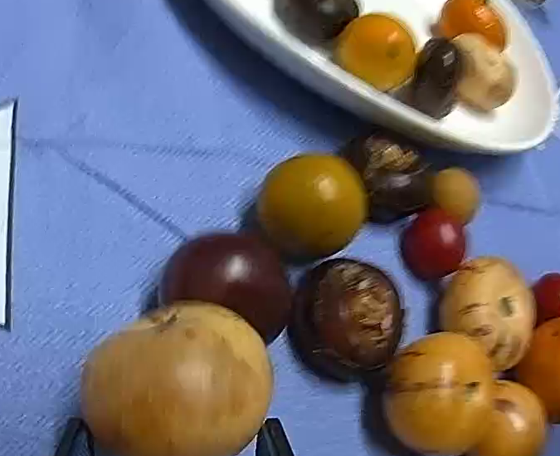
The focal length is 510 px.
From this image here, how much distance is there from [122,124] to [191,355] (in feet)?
0.388

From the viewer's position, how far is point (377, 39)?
8.47 inches

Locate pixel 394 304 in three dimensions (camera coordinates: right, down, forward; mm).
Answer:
(41, 26, 175)

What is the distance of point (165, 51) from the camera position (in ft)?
0.705

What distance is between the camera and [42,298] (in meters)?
0.147

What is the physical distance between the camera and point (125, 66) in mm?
203

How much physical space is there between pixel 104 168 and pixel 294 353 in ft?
0.311

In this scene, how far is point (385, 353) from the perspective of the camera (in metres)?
0.168

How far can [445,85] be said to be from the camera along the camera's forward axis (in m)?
0.227

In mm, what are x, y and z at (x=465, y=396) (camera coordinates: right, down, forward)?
(63, 52, 155)

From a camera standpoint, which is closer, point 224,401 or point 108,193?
point 224,401

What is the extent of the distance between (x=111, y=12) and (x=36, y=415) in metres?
0.180

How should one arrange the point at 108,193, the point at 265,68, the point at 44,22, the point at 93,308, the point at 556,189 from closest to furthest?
1. the point at 93,308
2. the point at 108,193
3. the point at 44,22
4. the point at 265,68
5. the point at 556,189

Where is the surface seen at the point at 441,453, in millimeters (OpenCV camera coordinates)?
(58, 73, 155)

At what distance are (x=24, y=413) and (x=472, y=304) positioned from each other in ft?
0.528

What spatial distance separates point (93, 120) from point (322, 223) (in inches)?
3.73

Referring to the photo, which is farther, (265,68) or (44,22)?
(265,68)

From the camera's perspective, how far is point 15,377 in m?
0.133

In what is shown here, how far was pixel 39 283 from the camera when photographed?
0.149 metres

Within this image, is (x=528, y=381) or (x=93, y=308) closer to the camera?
(x=93, y=308)

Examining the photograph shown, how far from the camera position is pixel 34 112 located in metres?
0.177

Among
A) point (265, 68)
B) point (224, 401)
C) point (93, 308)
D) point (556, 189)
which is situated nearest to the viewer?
point (224, 401)

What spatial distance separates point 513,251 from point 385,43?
0.403ft
